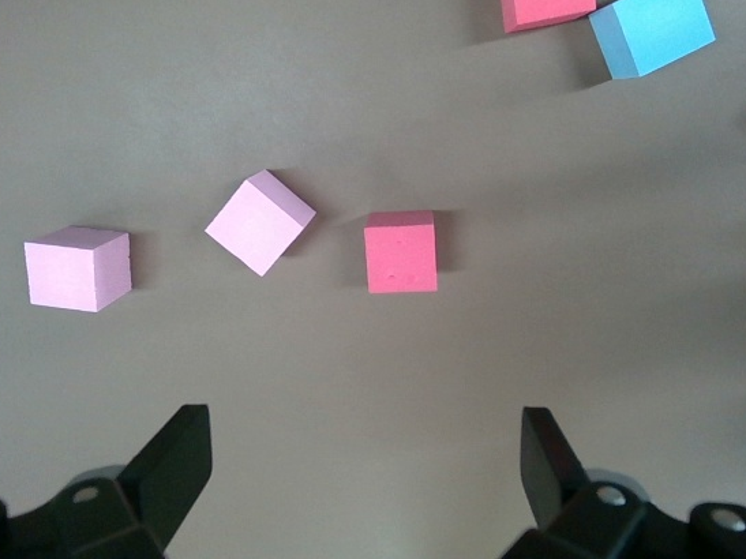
Operator: Assume the gripper stays where it is. Does the light blue block at (659,23) need to move right to align with it? Yes or no?
Robot: No
Operator: Please state whether the light blue block at (659,23) is down or up from the bright pink block at (398,237) in the image frame.
Robot: Up
Operator: Is the bright pink block at (398,237) situated to the left of the gripper? Yes or no?
Robot: No
